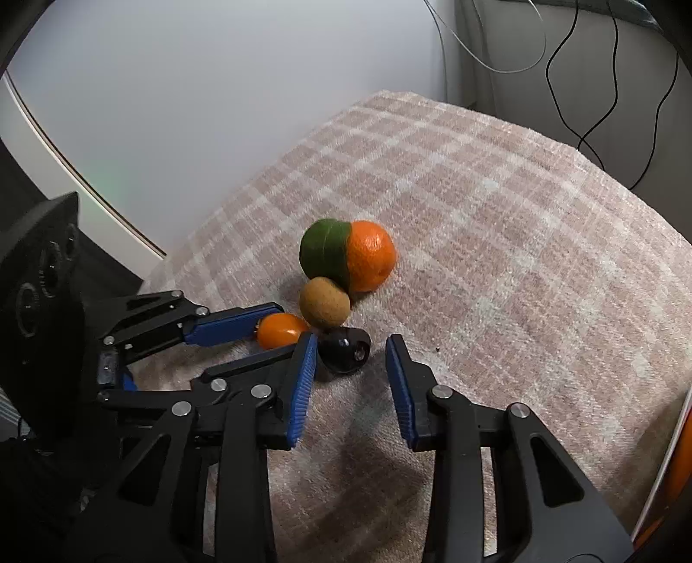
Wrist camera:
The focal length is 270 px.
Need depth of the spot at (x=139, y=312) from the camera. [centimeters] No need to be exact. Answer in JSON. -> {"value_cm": 12}
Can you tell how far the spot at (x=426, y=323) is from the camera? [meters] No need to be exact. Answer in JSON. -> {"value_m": 0.13}
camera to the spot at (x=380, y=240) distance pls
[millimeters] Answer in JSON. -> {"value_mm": 129}
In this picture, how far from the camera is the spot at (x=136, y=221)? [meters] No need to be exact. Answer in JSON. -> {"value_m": 0.22}
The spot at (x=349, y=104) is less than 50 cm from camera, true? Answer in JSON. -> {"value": true}
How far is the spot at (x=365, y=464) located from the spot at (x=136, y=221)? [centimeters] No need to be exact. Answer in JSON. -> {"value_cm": 31}
